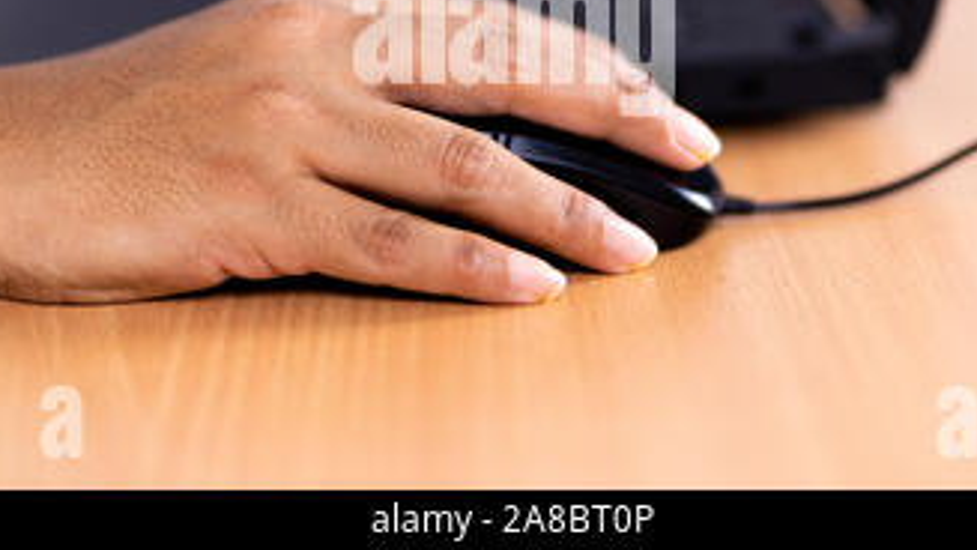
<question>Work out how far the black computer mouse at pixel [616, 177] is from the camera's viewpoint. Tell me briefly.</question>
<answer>Maybe 53.5 cm.</answer>
